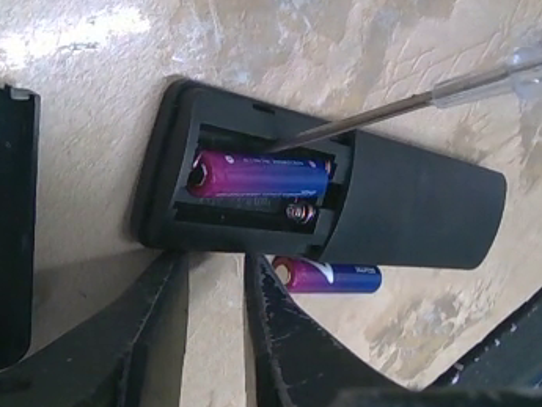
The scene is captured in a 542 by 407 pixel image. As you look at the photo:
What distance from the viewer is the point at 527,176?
10.53 inches

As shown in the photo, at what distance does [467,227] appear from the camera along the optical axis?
0.219 meters

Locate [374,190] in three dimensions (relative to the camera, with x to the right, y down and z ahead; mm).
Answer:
(29, -4, 175)

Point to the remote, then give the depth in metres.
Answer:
(424, 206), 0.196 metres

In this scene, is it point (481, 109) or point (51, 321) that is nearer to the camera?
point (51, 321)

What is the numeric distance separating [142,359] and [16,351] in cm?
3.8

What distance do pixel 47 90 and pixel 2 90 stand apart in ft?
0.034

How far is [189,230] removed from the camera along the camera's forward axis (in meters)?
0.139

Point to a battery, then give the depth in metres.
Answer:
(263, 178), 0.144 metres

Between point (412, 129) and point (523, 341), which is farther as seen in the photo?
point (523, 341)

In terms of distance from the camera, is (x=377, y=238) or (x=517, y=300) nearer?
(x=377, y=238)

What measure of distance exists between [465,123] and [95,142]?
0.141 meters

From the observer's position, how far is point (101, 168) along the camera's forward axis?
0.419 ft

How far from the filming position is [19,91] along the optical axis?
0.343ft

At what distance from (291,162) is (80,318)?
0.201 ft

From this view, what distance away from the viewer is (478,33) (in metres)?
0.201

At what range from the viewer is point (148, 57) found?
12.5cm

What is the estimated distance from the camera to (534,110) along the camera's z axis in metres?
0.249

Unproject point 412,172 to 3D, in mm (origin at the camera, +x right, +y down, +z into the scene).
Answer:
(42, -10, 186)
